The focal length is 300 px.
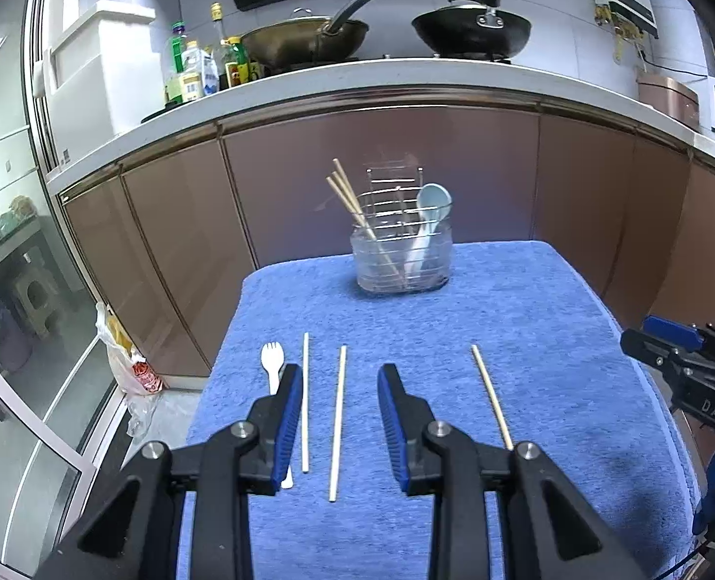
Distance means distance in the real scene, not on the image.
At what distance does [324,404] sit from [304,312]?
0.16 m

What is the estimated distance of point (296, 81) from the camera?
379 mm

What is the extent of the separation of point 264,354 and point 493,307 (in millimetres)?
317

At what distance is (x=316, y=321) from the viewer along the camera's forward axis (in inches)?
16.49

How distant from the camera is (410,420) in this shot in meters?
0.08

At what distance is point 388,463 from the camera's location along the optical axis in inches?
9.58

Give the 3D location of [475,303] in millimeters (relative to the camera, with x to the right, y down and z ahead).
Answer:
(169, 18, 410)

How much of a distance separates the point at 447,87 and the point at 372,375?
0.44 m

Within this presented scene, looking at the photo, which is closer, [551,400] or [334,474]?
[334,474]

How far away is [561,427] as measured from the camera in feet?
0.77

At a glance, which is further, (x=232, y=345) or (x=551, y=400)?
(x=232, y=345)

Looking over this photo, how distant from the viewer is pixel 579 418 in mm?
236

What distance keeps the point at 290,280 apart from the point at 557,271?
0.47 meters

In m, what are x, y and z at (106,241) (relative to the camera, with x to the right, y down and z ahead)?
(-0.608, -0.123, 0.541)

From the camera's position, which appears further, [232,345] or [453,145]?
[453,145]

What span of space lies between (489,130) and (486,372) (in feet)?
1.27

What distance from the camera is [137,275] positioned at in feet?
1.97

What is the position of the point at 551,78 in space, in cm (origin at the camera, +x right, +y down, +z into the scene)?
(34.0, -36.2, 34.1)

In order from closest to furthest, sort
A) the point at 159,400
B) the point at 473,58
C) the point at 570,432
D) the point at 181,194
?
the point at 570,432
the point at 181,194
the point at 473,58
the point at 159,400

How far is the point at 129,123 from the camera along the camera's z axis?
425mm

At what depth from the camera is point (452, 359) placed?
0.34 m

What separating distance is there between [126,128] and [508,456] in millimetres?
732

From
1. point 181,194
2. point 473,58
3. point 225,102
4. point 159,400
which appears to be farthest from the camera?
point 159,400
